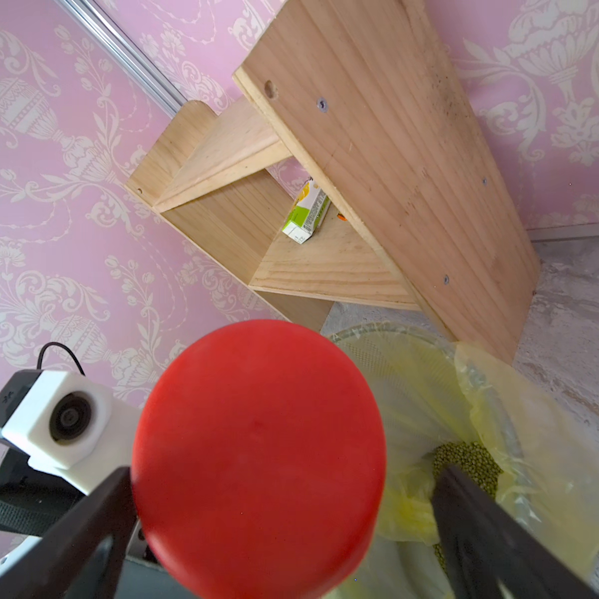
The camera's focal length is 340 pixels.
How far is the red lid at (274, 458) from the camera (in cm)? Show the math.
True span ≈ 6.3 cm
Endpoints: (132, 459), (385, 458)
Span in pixels = √((385 - 132)² + (459 - 458)²) = 253 px
Distance from the camera = focal length · true span / span in pixels = 340 · 6.3 / 253 = 8.5 cm
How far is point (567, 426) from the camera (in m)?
0.20
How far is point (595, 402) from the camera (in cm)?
38.4
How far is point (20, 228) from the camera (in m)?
0.59
